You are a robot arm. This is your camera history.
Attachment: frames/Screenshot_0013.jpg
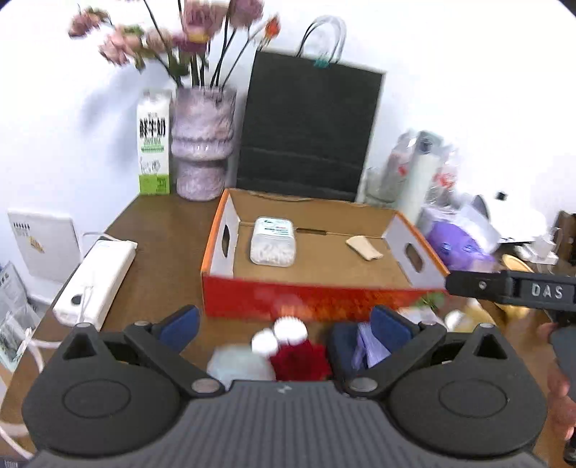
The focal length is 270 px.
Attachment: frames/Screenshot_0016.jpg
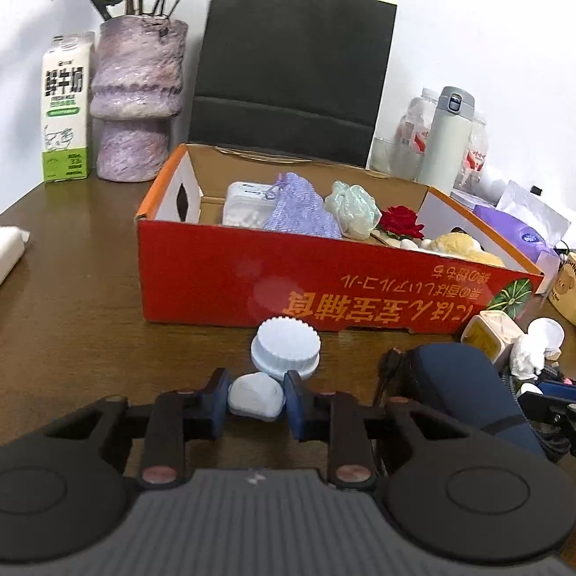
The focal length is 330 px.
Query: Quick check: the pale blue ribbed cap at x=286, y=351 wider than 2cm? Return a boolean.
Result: True
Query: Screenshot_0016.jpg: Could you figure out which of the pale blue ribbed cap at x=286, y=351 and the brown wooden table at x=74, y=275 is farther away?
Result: The brown wooden table
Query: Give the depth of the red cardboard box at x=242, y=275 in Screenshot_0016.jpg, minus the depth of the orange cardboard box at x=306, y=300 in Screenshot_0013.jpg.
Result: -11.5cm
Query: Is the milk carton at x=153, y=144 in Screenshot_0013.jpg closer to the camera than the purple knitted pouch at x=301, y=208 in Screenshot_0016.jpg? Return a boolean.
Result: False
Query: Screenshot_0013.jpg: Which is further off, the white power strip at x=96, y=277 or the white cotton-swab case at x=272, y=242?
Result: The white cotton-swab case
